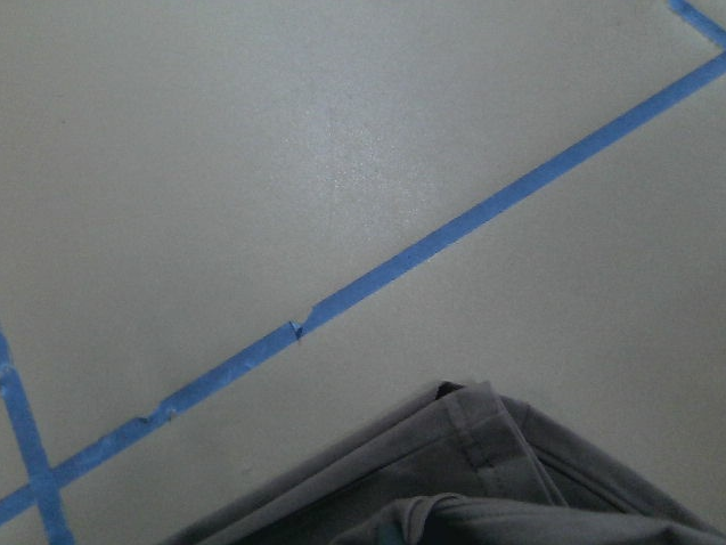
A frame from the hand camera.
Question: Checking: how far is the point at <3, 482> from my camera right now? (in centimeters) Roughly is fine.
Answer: 23 centimeters

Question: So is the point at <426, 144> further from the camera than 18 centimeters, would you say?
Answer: Yes

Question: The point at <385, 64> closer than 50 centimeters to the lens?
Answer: Yes

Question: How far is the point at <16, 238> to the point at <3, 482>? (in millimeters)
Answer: 124 millimeters

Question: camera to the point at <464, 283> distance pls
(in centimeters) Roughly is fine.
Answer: 24 centimeters

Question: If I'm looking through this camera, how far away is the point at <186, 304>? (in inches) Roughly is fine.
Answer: 10 inches

